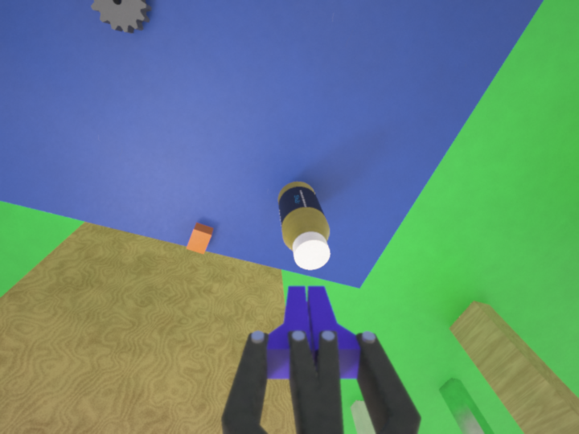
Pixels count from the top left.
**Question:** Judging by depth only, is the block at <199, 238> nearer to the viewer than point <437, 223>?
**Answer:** yes

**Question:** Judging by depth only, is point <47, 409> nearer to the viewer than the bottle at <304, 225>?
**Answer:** no

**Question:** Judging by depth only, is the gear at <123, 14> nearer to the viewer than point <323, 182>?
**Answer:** yes

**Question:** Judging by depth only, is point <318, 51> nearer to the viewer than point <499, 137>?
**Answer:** yes

